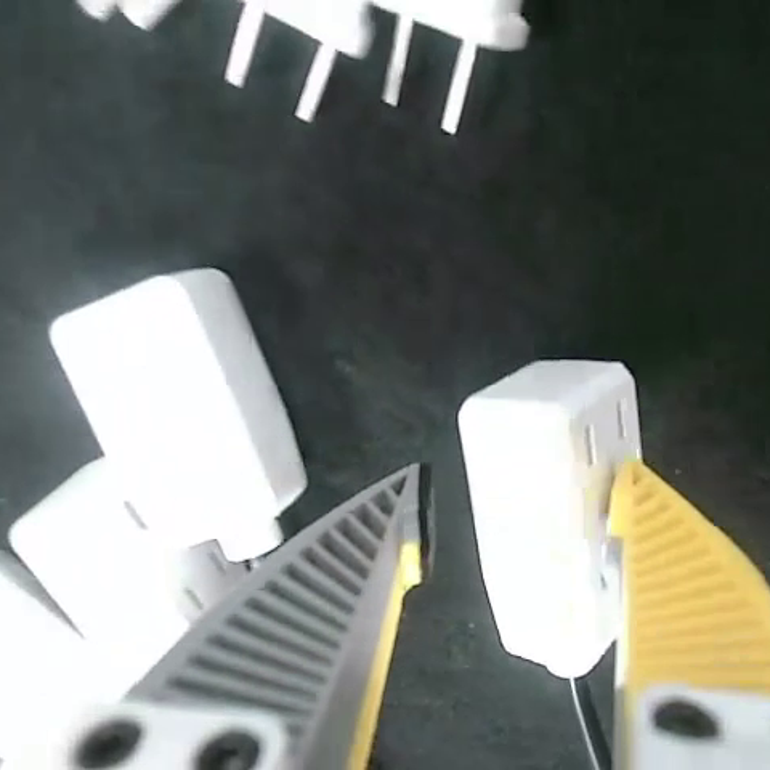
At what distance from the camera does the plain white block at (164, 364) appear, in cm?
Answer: 13.5 centimetres
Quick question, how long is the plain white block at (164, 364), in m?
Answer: 0.058 metres
